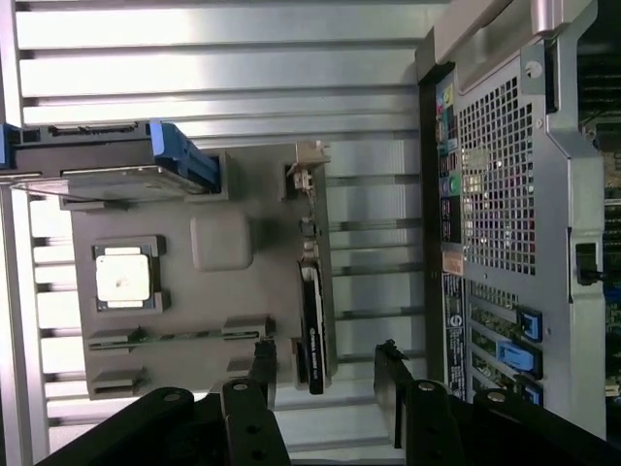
Is the spot at pixel (x=235, y=271) farther from the camera than the spot at pixel (x=487, y=75)?
A) No B) Yes
B
Say which is nearer to the lens: the spot at pixel (x=181, y=364) or the gpu at (x=312, y=315).
A) the gpu at (x=312, y=315) B) the spot at pixel (x=181, y=364)
A
Compared with the spot at pixel (x=571, y=264), is the spot at pixel (x=615, y=162) farther from the camera?
A) No B) Yes
B
From where this photo was taken, how far away is the spot at pixel (x=358, y=306)?
A) 345 mm B) 592 mm
A
What's the distance from my viewpoint to the spot at pixel (x=182, y=259)?
A) 96 mm B) 328 mm C) 606 mm D) 177 mm
B
